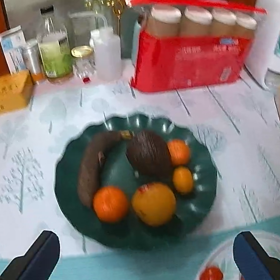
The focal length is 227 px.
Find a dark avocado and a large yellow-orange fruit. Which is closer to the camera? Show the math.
Dark avocado: pixel (148, 158), depth: about 31.0 cm
Large yellow-orange fruit: pixel (154, 203), depth: about 27.3 cm
Comparison: 27.3 < 31.0
Closer: large yellow-orange fruit
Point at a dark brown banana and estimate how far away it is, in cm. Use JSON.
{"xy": [95, 164], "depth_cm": 32.0}
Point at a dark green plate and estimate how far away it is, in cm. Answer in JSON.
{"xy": [203, 201], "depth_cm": 30.9}
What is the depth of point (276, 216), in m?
0.315
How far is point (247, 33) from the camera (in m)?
0.390
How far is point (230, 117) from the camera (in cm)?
44.6
